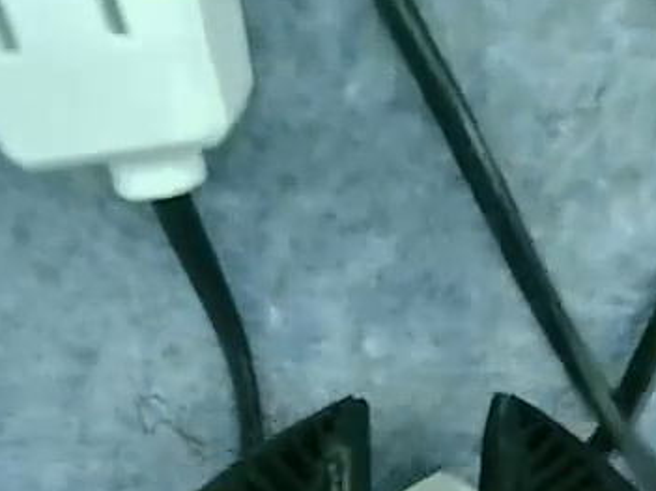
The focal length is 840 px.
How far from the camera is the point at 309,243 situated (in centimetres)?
13.4

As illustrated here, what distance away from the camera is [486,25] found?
0.385 feet

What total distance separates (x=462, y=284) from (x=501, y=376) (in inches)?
0.74

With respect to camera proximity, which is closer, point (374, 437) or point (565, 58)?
point (565, 58)

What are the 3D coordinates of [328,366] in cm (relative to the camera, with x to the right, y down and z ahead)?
(0.0, 2.1, 14.3)

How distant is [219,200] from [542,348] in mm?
58

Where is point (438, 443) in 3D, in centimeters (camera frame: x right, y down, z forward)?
(1.9, 3.5, 14.8)

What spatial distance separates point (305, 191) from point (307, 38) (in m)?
0.023

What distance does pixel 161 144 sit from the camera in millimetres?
110

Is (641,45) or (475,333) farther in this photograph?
(475,333)

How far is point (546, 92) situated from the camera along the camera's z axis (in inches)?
4.73

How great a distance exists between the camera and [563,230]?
0.128m

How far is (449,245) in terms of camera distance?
132mm

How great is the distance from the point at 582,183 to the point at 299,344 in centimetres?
5.3

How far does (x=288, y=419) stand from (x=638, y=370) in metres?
0.061

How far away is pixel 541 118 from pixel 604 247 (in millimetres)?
24

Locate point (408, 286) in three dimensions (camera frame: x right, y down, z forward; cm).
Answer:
(1.3, 0.7, 13.5)

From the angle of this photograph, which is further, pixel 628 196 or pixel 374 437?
pixel 374 437

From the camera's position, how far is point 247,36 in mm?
122

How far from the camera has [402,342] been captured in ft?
0.458

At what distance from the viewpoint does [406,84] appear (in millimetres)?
122
